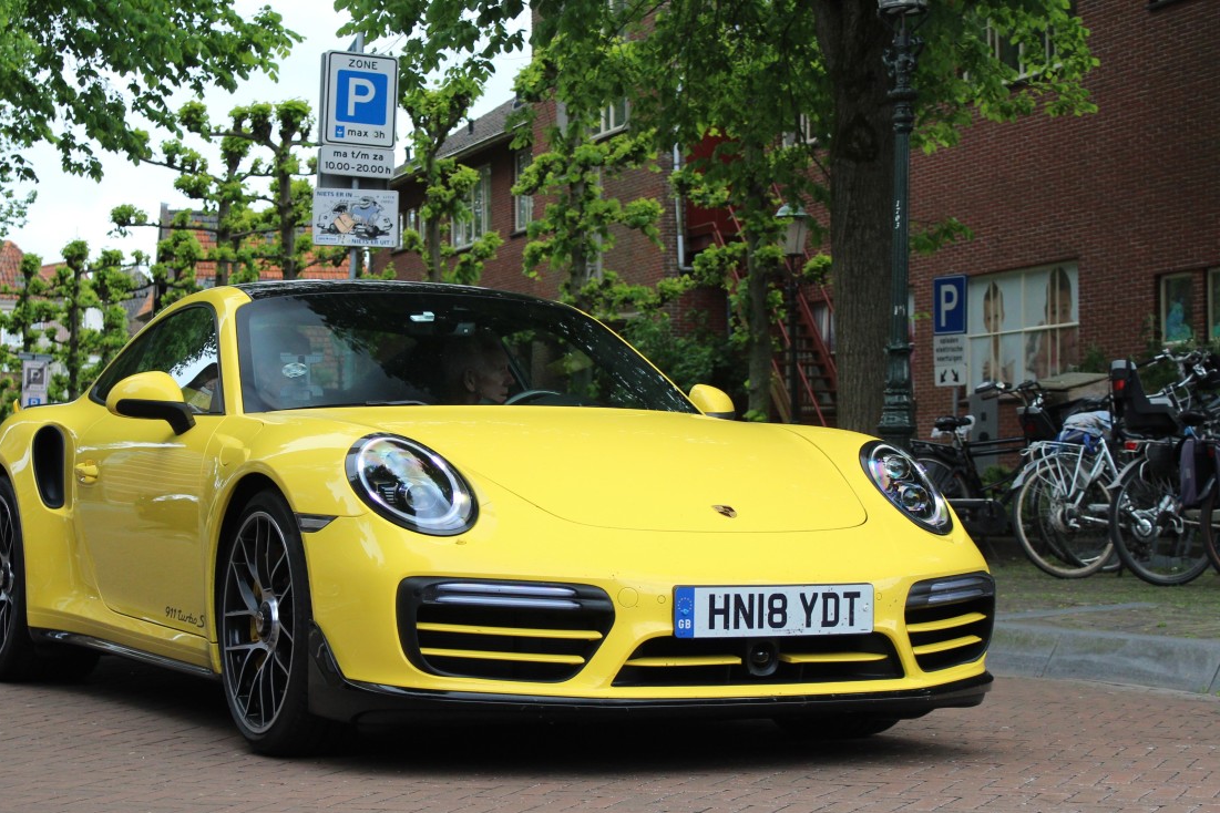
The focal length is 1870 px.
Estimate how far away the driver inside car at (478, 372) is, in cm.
604.3
